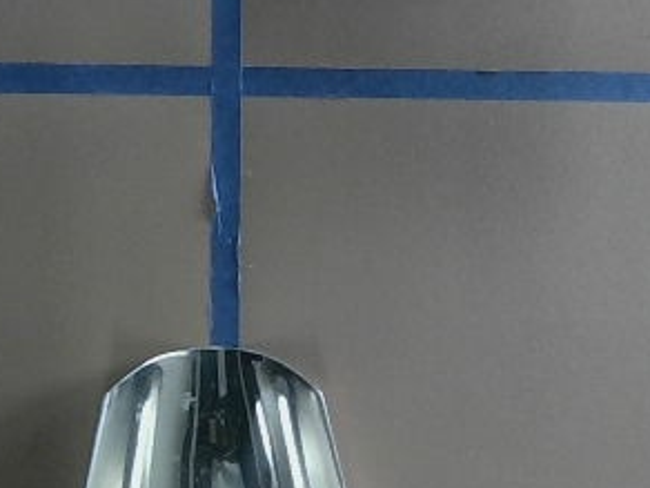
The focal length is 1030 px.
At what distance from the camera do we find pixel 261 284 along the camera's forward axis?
344mm

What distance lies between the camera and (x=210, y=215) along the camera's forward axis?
0.344 meters

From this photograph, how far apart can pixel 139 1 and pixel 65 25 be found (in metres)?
0.025

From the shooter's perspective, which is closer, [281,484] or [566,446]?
[281,484]

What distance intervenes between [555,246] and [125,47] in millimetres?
158

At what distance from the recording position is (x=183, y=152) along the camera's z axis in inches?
13.55

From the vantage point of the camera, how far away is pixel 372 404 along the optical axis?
0.345 meters

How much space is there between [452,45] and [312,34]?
0.047 metres

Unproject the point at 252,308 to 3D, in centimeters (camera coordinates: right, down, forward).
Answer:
(-2.4, 2.2, 34.4)

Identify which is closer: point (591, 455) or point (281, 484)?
point (281, 484)

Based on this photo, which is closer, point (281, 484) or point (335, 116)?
point (281, 484)

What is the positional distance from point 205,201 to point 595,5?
147 millimetres

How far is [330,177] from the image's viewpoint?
0.347 metres

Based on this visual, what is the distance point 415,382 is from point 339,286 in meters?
0.041

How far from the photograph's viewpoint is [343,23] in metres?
0.349

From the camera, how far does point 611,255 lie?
13.84 inches

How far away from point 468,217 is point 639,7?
0.301 ft

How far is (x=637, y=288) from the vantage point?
1.154 ft

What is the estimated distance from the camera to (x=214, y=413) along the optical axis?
12.93 inches

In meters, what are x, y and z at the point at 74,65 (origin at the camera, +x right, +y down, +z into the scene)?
(-0.082, -0.058, 0.343)

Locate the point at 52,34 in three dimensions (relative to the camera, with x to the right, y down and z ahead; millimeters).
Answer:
(-89, -68, 343)
